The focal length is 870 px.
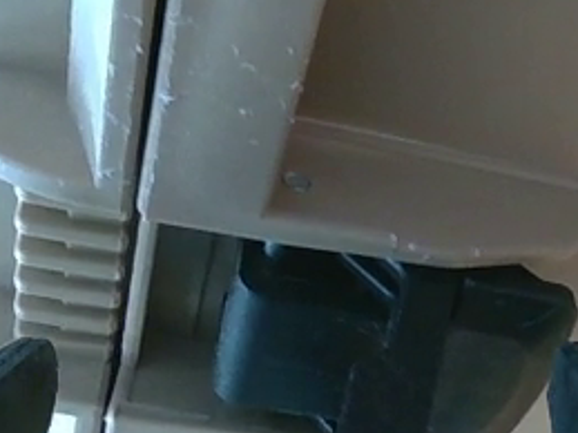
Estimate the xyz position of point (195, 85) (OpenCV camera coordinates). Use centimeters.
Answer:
(-1.2, -1.7, 11.8)

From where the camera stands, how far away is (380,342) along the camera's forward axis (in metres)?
0.143

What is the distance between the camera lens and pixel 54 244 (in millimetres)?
155

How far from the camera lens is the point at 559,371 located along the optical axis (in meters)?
0.143

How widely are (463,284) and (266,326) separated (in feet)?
0.109

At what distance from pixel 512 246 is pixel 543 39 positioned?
34 millimetres

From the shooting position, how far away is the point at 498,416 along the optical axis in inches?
6.07

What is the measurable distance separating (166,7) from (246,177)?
0.027 metres

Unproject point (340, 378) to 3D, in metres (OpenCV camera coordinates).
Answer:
(0.009, 0.028, 0.149)

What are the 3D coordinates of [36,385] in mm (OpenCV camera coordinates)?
(-42, 28, 145)

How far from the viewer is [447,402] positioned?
0.496 feet

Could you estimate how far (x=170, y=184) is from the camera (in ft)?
0.418

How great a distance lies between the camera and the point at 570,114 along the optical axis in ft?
0.489

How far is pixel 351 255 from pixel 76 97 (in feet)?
0.165

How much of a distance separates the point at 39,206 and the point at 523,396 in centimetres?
9.1

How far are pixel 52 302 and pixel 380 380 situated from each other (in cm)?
6.8

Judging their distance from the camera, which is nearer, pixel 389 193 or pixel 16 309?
pixel 389 193

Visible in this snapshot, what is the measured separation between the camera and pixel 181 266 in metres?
0.164

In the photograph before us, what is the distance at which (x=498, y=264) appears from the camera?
0.145 meters
